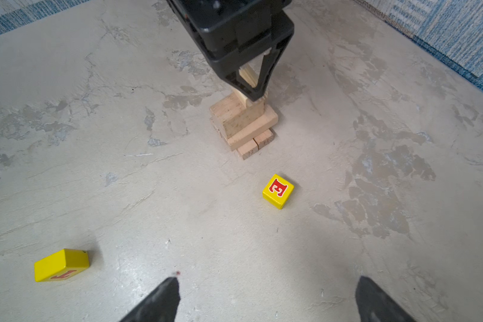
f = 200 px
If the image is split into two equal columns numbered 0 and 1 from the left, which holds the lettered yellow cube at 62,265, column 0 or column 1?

Column 0

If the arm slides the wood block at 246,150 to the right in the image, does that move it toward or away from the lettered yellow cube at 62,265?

Away from

